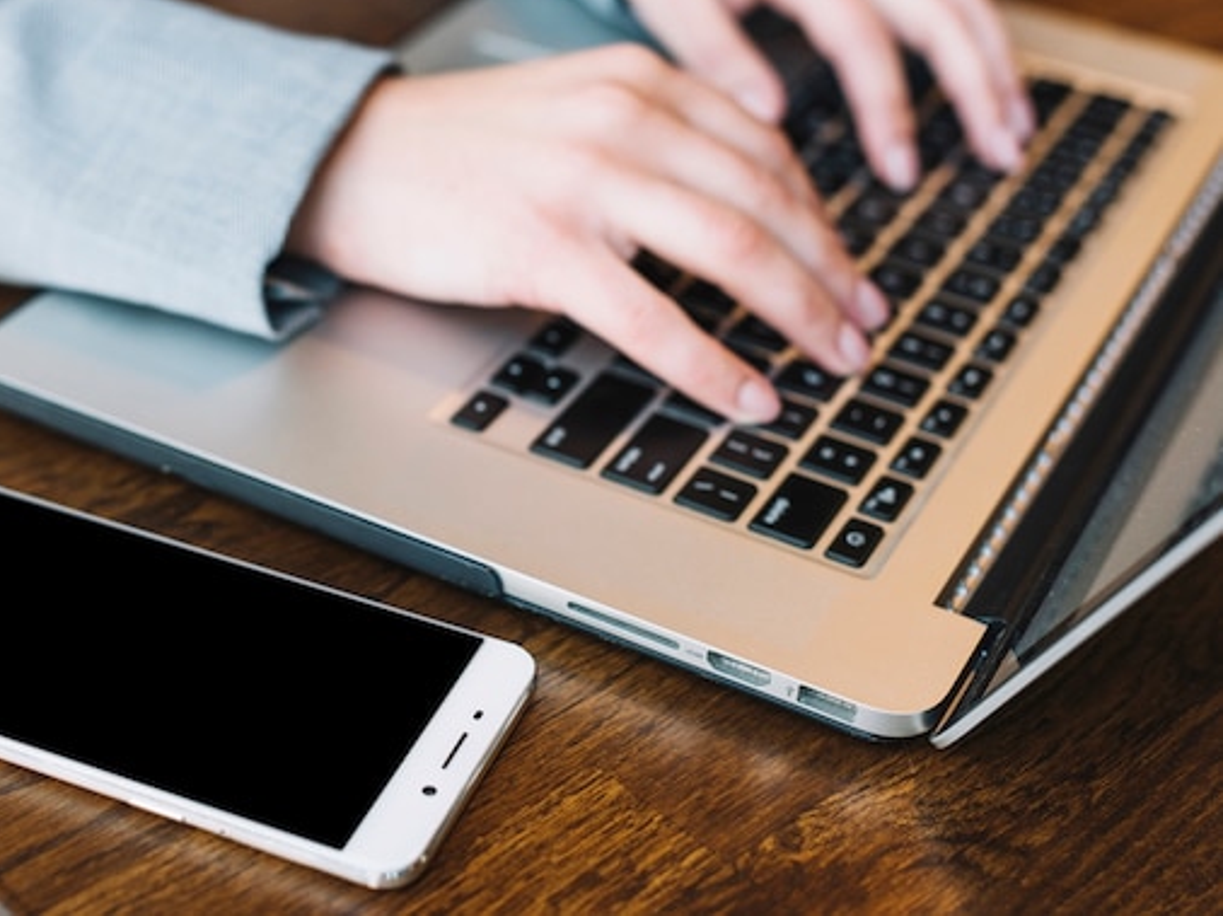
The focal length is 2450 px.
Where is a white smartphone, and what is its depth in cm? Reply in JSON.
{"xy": [160, 673], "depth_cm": 51.1}
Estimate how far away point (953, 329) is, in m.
0.618
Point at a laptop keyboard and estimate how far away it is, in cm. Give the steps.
Location: (926, 344)
Edges: (603, 479), (1168, 117)
Span in pixels = √((1168 - 603)² + (479 - 117)²) = 671 px
True span ≈ 16.4 cm
Depth = focal length × true span / span in pixels = 2450 × 16.4 / 671 = 59.9 cm
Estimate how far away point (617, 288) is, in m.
0.590
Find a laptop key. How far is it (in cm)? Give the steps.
Location: (593, 419)
Edges: (542, 455), (641, 383)
Span in pixels = √((641 - 542)² + (455 - 383)²) = 122 px
True span ≈ 2.9 cm
Depth = focal length × true span / span in pixels = 2450 × 2.9 / 122 = 58.2 cm
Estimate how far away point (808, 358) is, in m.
0.602
